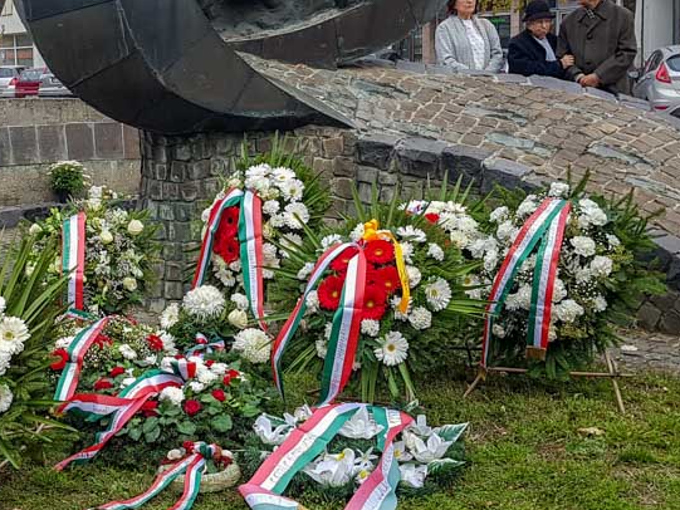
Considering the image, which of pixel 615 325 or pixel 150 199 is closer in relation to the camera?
pixel 615 325

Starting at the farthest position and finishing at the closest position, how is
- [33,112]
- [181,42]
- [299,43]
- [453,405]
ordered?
[33,112]
[299,43]
[181,42]
[453,405]

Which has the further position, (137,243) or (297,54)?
(297,54)

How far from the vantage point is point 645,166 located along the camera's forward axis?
8525 mm

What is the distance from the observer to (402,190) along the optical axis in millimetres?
7590

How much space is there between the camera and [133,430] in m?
4.81

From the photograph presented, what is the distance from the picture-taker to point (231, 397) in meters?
4.96

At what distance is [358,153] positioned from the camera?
791 centimetres

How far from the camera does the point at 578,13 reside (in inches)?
412

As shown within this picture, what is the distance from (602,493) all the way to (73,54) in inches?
159

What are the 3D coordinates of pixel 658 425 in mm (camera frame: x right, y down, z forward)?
(1235, 659, 5170)

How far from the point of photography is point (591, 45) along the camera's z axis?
10.5 metres

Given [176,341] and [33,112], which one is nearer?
[176,341]

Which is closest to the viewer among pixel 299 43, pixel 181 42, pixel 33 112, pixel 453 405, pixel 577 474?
pixel 577 474

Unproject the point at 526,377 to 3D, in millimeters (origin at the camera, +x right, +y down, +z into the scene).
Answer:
(807, 531, 5712)

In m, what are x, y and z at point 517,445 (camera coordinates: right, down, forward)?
(0.67, 0.72, 4.98)

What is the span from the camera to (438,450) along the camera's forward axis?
466cm

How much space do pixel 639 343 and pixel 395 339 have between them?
2.37 meters

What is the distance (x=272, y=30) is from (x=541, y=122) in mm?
1987

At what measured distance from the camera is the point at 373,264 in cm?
479

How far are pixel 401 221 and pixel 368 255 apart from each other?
37 centimetres

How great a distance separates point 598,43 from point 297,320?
6272 mm

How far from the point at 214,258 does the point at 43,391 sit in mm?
1526
